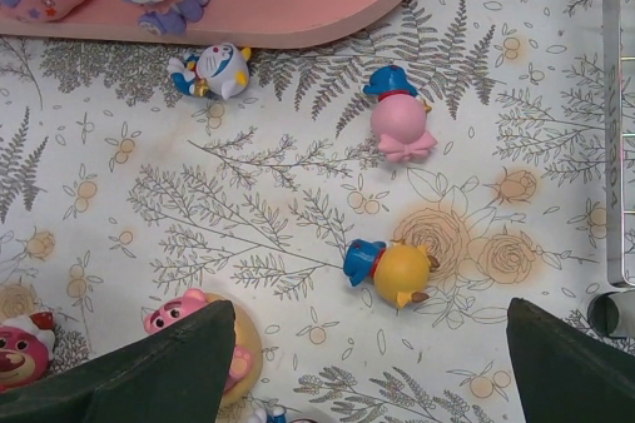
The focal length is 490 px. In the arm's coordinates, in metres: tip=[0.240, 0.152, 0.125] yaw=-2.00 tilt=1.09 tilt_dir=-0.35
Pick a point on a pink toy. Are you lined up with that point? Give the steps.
Pink toy: pixel (401, 114)
Where the gripper would land if lowered vertically: (407, 328)
Offset right in the picture ≈ 0.001 m
Offset up in the picture ≈ 0.107 m
Picture right, in the arm's axes = (cos(yaw), sin(yaw)) = (cos(-2.00), sin(-2.00)) = (-0.416, -0.909)
Picture up, in the arm's axes = (-sin(yaw), cos(yaw)) = (0.909, -0.416)
Move = offset right × picture right + offset up × picture up = 0.001 × (-0.416, -0.909) + 0.107 × (0.909, -0.416) = (0.097, -0.045) m
New position = tip + move = (0.240, 0.152) + (0.097, -0.045) = (0.337, 0.107) m
Length of the move = √(0.097² + (-0.045)²) = 0.107 m
Lined up (within 0.02 m)? 0.107 ≥ 0.02, so no
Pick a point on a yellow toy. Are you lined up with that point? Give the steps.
Yellow toy: pixel (401, 268)
Where the gripper would land if lowered vertically: (407, 328)
Offset right in the picture ≈ 0.001 m
Offset up in the picture ≈ 0.028 m
Picture right, in the arm's axes = (cos(yaw), sin(yaw)) = (cos(-2.00), sin(-2.00)) = (-0.416, -0.909)
Picture up, in the arm's axes = (-sin(yaw), cos(yaw)) = (0.909, -0.416)
Move = offset right × picture right + offset up × picture up = 0.001 × (-0.416, -0.909) + 0.028 × (0.909, -0.416) = (0.025, -0.013) m
New position = tip + move = (0.240, 0.152) + (0.025, -0.013) = (0.265, 0.139) m
Length of the move = √(0.025² + (-0.013)²) = 0.028 m
Lined up (within 0.02 m)? 0.028 ≥ 0.02, so no
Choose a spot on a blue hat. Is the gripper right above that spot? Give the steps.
Blue hat: pixel (390, 79)
Where the gripper would land if lowered vertically: (407, 328)
Offset right in the picture ≈ -0.005 m
Offset up in the picture ≈ 0.131 m
Picture right, in the arm's axes = (cos(yaw), sin(yaw)) = (cos(-2.00), sin(-2.00)) = (-0.416, -0.909)
Picture up, in the arm's axes = (-sin(yaw), cos(yaw)) = (0.909, -0.416)
Move = offset right × picture right + offset up × picture up = -0.005 × (-0.416, -0.909) + 0.131 × (0.909, -0.416) = (0.121, -0.050) m
New position = tip + move = (0.240, 0.152) + (0.121, -0.050) = (0.361, 0.102) m
Length of the move = √(0.121² + (-0.050)²) = 0.131 m
Lined up (within 0.02 m)? 0.131 ≥ 0.02, so no
